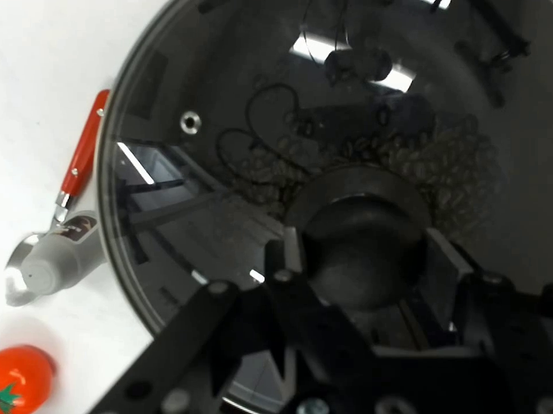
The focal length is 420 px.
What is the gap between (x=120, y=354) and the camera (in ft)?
1.241

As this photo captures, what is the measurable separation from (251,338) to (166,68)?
15.3 cm

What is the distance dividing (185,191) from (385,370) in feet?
0.584

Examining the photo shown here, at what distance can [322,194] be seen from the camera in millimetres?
179

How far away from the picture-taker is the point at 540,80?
21.2 cm

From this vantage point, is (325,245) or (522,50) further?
(522,50)

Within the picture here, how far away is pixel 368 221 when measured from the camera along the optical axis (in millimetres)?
165

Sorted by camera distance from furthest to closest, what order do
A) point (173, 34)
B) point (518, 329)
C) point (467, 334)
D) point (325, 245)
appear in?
point (173, 34)
point (325, 245)
point (467, 334)
point (518, 329)

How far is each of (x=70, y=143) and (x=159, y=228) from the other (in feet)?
0.450

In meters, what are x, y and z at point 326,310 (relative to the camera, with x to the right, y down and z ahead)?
(0.012, 0.025, 0.103)

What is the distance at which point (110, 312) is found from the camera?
366 mm

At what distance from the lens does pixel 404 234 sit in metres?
0.164

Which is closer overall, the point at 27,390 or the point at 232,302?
the point at 232,302

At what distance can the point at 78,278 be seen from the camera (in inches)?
11.66

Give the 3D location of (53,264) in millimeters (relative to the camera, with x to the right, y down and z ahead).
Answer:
(-145, 37, 277)

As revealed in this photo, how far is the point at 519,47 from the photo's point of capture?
21.2cm

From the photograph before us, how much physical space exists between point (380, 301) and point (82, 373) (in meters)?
0.335

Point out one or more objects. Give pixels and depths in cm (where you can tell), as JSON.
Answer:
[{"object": "black knob", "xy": [367, 253], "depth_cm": 16.4}, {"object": "clear glass lid", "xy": [539, 144]}]
